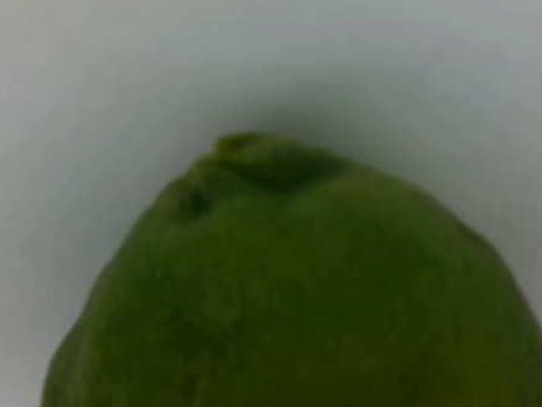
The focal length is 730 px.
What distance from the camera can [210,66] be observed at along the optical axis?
0.108 metres

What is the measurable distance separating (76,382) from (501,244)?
0.068m

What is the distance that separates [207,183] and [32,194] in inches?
1.36

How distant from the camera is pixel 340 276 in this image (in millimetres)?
78

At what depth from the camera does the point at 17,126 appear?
0.111 meters

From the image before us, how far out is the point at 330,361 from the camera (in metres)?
0.074

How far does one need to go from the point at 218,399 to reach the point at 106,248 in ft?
0.161

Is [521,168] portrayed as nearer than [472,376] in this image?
No

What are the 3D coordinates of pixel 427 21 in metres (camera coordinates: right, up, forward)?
(0.022, 0.026, 0.106)

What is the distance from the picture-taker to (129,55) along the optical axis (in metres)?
0.107

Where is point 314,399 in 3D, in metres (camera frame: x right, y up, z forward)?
(0.004, -0.019, 0.073)

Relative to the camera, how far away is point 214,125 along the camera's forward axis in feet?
0.362

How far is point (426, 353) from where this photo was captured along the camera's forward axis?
0.076 meters

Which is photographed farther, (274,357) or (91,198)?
(91,198)

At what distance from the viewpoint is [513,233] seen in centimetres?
11.6

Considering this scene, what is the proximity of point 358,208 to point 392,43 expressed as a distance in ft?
0.109

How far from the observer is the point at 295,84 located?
109 mm

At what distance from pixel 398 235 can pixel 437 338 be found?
1.2 cm

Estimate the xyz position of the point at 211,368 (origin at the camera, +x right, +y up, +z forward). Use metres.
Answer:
(-0.006, -0.017, 0.075)

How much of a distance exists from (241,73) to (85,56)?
23mm

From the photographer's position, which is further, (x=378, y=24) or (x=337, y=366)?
(x=378, y=24)
